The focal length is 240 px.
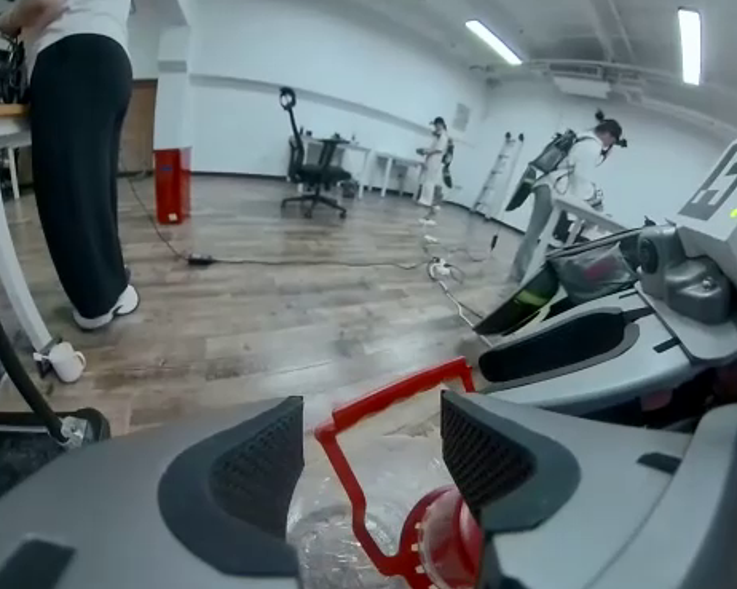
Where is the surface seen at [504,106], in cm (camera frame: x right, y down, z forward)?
(295.3, -404.5, 394.4)

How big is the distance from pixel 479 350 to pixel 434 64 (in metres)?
5.30

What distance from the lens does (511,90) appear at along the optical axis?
3.70 metres

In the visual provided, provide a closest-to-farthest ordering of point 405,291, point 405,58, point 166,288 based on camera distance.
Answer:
point 166,288 → point 405,291 → point 405,58

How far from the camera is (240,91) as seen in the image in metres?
2.71

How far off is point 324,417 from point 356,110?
4584 mm

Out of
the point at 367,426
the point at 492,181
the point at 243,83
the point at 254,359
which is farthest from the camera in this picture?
the point at 492,181

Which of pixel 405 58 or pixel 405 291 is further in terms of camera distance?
pixel 405 58

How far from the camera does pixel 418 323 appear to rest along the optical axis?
44.56 inches

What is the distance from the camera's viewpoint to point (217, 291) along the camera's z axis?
983 mm

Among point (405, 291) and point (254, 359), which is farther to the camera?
point (405, 291)

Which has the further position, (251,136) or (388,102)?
(388,102)

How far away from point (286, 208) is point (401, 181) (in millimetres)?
3266

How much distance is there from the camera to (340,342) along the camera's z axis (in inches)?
35.65

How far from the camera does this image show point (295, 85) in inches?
115.43

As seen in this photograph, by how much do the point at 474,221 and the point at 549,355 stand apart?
479.6 centimetres

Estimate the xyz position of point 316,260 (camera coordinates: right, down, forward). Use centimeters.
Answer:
(-31.5, -20.2, 144.4)

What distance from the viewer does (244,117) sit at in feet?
9.74

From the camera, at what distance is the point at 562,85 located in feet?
8.60

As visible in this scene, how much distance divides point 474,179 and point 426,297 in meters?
5.05

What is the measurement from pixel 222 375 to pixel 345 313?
55.3 cm

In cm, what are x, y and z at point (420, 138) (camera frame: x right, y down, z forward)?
(105.9, -320.3, 434.1)

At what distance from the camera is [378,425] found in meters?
0.65
